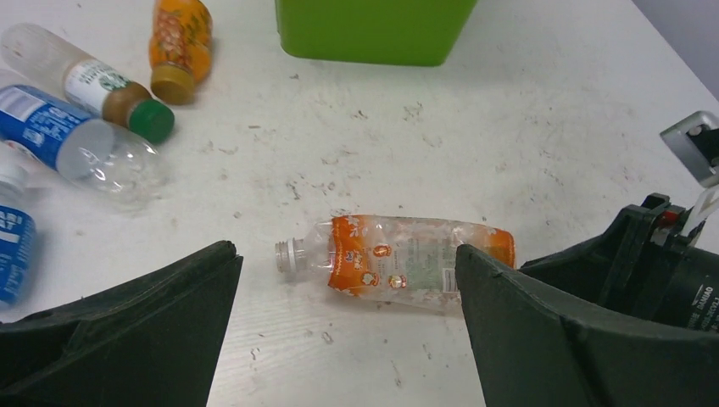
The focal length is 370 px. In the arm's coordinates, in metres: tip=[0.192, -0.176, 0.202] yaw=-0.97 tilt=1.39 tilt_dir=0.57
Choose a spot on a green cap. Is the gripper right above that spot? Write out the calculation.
Green cap: at (151, 122)
Spot straight below the gripper: (312, 334)
Error right in the image ≈ -0.169 m
Error up in the image ≈ 0.181 m
Image right, in the arm's axes = (cos(yaw), sin(yaw)) = (cos(-0.97), sin(-0.97)) = (0.565, -0.825)
Image up, in the arm's axes = (-sin(yaw), cos(yaw)) = (0.825, 0.565)
Move = error right × image right + error up × image up = -0.169 × (0.565, -0.825) + 0.181 × (0.825, 0.565) = (0.054, 0.242) m
New position = tip + move = (0.192, -0.176) + (0.054, 0.242) = (0.246, 0.066) m
Distance to move = √(0.054² + 0.242²) = 0.248 m
Lined up (within 0.02 m)? 0.248 ≥ 0.02, so no
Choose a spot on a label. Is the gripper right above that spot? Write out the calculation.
Label: at (41, 119)
Spot straight below the gripper: (312, 334)
Error right in the image ≈ -0.246 m
Error up in the image ≈ 0.156 m
Image right, in the arm's axes = (cos(yaw), sin(yaw)) = (cos(-0.97), sin(-0.97)) = (0.565, -0.825)
Image up, in the arm's axes = (-sin(yaw), cos(yaw)) = (0.825, 0.565)
Move = error right × image right + error up × image up = -0.246 × (0.565, -0.825) + 0.156 × (0.825, 0.565) = (-0.010, 0.291) m
New position = tip + move = (0.192, -0.176) + (-0.010, 0.291) = (0.182, 0.115) m
Distance to move = √((-0.010)² + 0.291²) = 0.291 m
Lined up (within 0.02 m)? 0.291 ≥ 0.02, so no
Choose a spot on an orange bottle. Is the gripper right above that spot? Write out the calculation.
Orange bottle: at (181, 55)
Spot straight below the gripper: (312, 334)
Error right in the image ≈ -0.157 m
Error up in the image ≈ 0.263 m
Image right, in the arm's axes = (cos(yaw), sin(yaw)) = (cos(-0.97), sin(-0.97)) = (0.565, -0.825)
Image up, in the arm's axes = (-sin(yaw), cos(yaw)) = (0.825, 0.565)
Move = error right × image right + error up × image up = -0.157 × (0.565, -0.825) + 0.263 × (0.825, 0.565) = (0.128, 0.278) m
New position = tip + move = (0.192, -0.176) + (0.128, 0.278) = (0.320, 0.102) m
Distance to move = √(0.128² + 0.278²) = 0.306 m
Lined up (within 0.02 m)? 0.306 ≥ 0.02, so no
